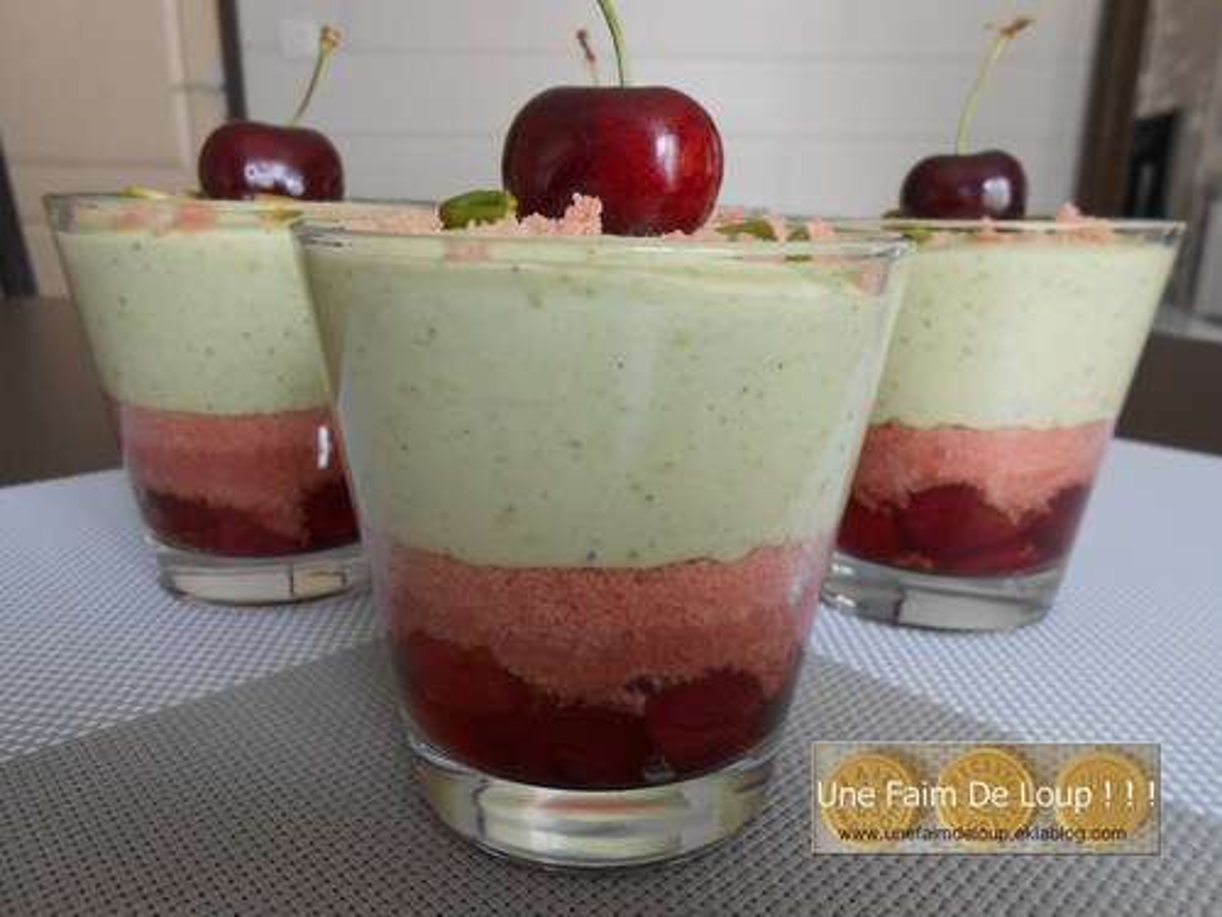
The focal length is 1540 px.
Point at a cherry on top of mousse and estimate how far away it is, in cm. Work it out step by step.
Location: (966, 169)
Edges: (951, 218), (1022, 18)
Span in the image = sqrt((1022 - 951)**2 + (218 - 18)**2) = 212 px
Actual span ~ 4.4 cm
Depth = focal length * actual span / span in the image = 1540 * 4.4 / 212 = 32.0 cm
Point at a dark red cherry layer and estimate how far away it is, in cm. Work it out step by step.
Location: (575, 734)
Edges: (404, 705), (766, 734)
Span in the image = sqrt((766 - 404)**2 + (734 - 705)**2) = 363 px
Actual span ~ 5.1 cm
Depth = focal length * actual span / span in the image = 1540 * 5.1 / 363 = 21.6 cm
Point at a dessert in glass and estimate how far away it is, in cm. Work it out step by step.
Location: (595, 509)
Edges: (585, 201), (600, 866)
Span in the image = sqrt((600 - 585)**2 + (866 - 201)**2) = 665 px
Actual span ~ 9.1 cm
Depth = focal length * actual span / span in the image = 1540 * 9.1 / 665 = 21.1 cm
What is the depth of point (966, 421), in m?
0.295
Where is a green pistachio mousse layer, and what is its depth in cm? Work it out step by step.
Location: (597, 390)
Edges: (333, 385), (871, 394)
Span in the image = sqrt((871 - 333)**2 + (394 - 385)**2) = 538 px
Actual span ~ 7.1 cm
Depth = focal length * actual span / span in the image = 1540 * 7.1 / 538 = 20.3 cm
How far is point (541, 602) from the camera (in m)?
0.211
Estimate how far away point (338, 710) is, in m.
0.251
